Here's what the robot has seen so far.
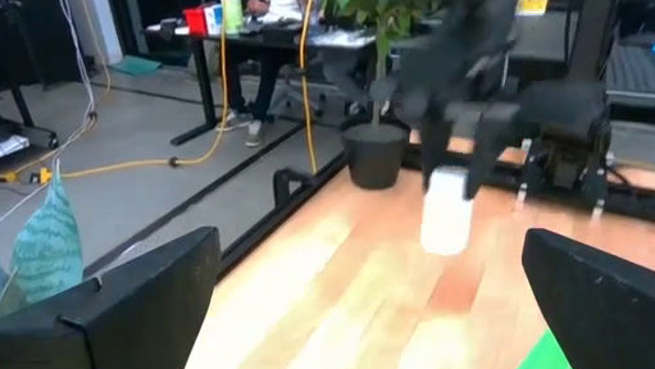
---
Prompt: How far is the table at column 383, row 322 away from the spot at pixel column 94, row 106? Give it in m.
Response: Approximately 4.0 m.

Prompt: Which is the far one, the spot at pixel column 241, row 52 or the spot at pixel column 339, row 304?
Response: The spot at pixel column 241, row 52.

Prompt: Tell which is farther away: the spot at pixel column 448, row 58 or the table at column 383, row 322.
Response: The table at column 383, row 322.

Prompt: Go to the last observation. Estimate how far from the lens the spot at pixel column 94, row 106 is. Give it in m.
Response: Approximately 3.7 m.

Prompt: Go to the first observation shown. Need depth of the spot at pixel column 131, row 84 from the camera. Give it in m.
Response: Approximately 4.3 m.

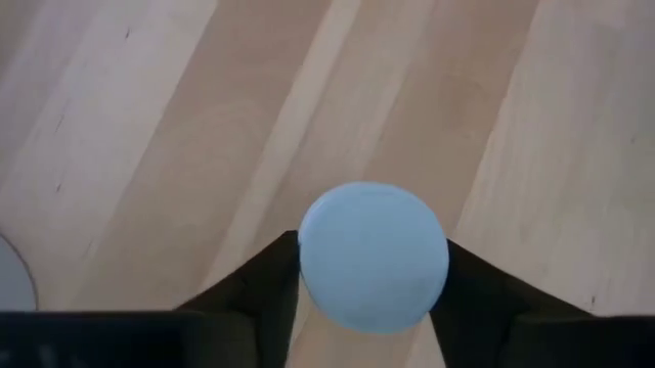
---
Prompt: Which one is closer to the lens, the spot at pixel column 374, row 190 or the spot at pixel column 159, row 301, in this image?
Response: The spot at pixel column 374, row 190.

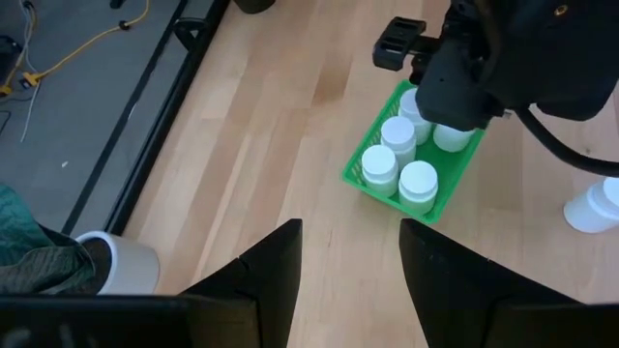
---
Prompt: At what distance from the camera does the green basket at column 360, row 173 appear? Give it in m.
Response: Approximately 0.4 m.

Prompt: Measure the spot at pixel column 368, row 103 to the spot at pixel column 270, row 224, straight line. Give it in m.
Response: Approximately 0.2 m.

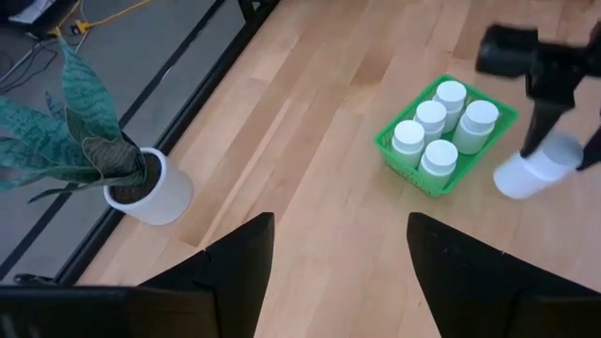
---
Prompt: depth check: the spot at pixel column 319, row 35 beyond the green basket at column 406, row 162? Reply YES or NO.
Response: YES.

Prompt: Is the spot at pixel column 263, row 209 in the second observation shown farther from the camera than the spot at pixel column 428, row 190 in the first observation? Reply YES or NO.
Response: NO.

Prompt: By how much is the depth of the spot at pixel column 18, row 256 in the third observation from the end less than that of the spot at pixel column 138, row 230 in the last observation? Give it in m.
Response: 0.3 m.

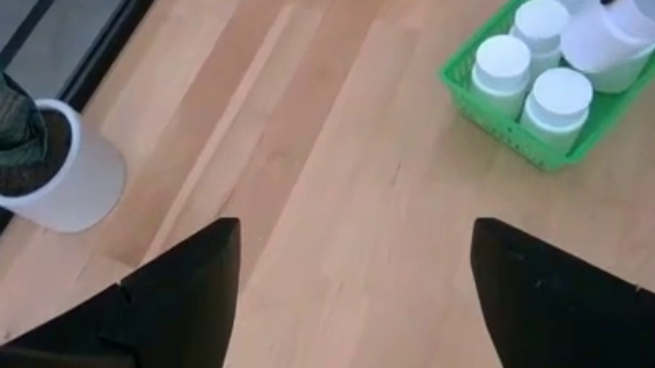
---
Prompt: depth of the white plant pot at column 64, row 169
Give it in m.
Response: Approximately 0.4 m.

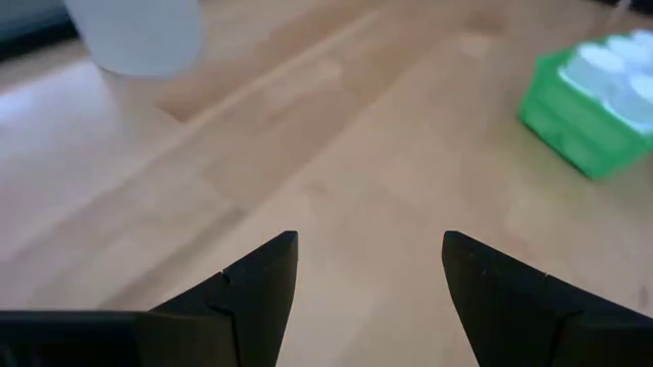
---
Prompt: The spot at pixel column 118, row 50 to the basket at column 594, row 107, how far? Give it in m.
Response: Approximately 0.4 m.

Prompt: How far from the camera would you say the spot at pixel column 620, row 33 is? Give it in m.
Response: Approximately 0.5 m.

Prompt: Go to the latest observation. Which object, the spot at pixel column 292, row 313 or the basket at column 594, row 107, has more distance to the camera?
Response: The basket at column 594, row 107.

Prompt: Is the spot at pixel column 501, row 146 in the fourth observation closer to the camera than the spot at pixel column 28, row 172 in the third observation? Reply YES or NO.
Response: YES.

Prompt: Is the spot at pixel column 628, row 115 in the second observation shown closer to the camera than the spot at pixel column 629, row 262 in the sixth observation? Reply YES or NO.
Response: YES.

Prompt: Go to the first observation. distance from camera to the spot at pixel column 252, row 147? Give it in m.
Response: Approximately 2.9 m.

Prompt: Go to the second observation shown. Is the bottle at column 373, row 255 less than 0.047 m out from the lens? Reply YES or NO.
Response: NO.

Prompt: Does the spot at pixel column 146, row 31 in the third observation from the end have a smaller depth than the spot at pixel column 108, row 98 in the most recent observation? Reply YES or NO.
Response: NO.

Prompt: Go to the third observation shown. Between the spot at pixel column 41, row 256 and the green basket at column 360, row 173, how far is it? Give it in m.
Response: Approximately 0.3 m.

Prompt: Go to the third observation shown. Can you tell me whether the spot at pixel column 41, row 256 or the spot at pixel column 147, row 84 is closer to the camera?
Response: The spot at pixel column 41, row 256.

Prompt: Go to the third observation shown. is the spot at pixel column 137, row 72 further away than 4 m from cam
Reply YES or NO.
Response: NO.

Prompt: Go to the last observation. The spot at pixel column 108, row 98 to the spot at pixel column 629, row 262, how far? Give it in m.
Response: Approximately 0.4 m.

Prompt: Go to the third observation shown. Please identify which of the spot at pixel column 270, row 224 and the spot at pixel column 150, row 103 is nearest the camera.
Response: The spot at pixel column 270, row 224.

